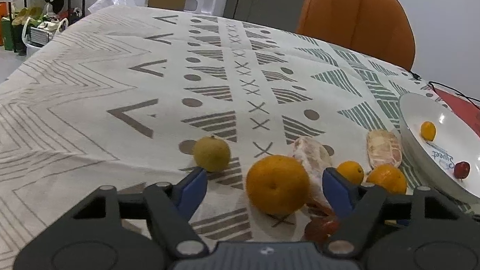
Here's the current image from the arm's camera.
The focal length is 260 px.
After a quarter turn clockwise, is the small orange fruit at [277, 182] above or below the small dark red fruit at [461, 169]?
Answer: above
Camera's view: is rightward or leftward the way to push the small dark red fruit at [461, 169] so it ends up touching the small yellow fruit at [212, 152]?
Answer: leftward
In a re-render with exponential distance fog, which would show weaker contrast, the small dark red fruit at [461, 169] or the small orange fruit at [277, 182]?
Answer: the small dark red fruit
